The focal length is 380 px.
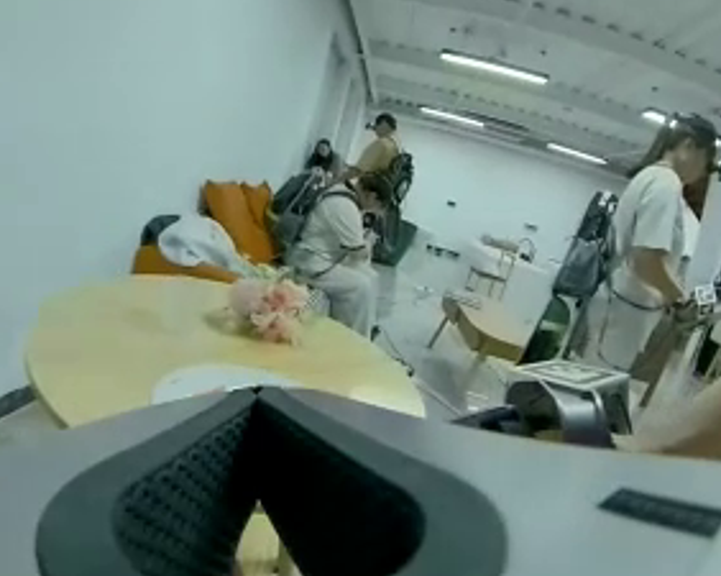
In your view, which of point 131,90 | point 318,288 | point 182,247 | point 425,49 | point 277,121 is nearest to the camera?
point 131,90

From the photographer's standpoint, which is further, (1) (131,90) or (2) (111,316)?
(1) (131,90)

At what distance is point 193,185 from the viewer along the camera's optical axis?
162.9cm

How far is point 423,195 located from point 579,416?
4653mm

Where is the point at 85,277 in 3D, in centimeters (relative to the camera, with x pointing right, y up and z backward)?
(-92.2, -0.2, -110.6)

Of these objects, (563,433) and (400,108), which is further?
(400,108)

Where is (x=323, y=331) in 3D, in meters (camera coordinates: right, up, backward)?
(-0.069, -0.085, -0.757)

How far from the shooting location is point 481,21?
129.05 inches

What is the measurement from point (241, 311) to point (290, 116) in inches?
98.29

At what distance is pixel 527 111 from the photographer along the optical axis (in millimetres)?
4523

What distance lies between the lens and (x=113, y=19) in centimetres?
77.1

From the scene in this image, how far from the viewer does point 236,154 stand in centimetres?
199.3

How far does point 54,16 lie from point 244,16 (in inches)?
45.13

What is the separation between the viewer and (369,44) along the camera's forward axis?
4200 mm

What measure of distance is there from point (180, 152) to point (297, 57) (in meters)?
1.536

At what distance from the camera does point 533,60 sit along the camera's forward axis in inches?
150.82

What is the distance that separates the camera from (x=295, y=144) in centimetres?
310.0

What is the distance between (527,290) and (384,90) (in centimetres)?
286.3

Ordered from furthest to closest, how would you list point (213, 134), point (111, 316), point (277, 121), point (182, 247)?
point (277, 121), point (213, 134), point (182, 247), point (111, 316)

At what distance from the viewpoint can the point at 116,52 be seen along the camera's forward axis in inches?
33.20

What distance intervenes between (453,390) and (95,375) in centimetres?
235.5

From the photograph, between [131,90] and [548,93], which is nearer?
[131,90]

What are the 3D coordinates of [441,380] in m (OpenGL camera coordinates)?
(0.519, -0.591, -2.586)
